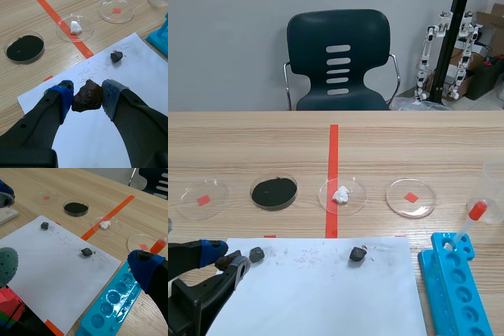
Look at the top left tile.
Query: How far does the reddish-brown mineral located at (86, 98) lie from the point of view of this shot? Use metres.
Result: I'd estimate 0.120 m.
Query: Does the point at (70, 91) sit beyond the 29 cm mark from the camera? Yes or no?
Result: no
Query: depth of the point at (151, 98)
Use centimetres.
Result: The point at (151, 98) sits about 26.0 cm away.
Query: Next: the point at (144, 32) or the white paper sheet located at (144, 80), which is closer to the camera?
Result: It's the white paper sheet located at (144, 80).
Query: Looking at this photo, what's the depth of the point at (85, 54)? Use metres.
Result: I'd say 0.302 m.
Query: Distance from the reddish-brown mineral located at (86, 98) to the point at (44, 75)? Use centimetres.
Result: That's roughly 17.7 cm.
